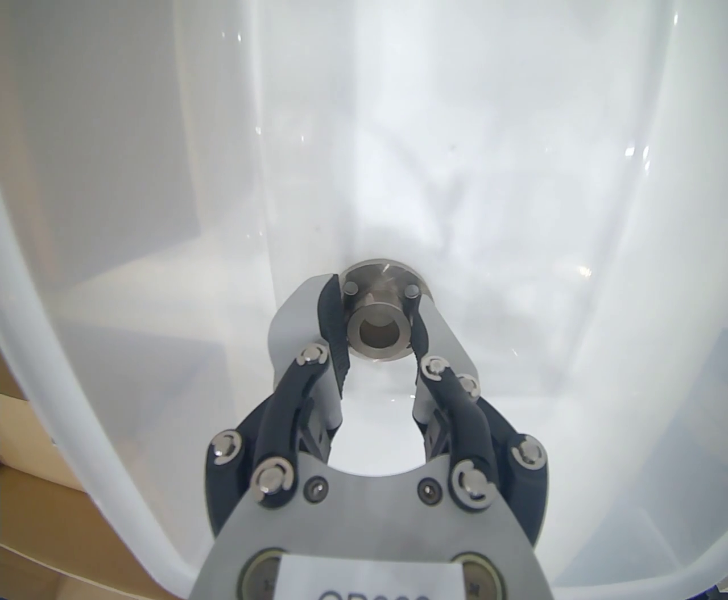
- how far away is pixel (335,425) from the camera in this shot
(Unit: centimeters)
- 10.0 cm
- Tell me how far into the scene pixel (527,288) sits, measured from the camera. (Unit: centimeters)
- 13.5 cm
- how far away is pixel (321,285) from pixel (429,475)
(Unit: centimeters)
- 8.1 cm
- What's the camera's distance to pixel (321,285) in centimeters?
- 11.9 cm
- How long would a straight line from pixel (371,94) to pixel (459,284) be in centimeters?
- 9.2 cm
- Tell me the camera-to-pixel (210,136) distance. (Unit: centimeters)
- 10.8 cm
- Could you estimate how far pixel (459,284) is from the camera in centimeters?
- 13.7 cm
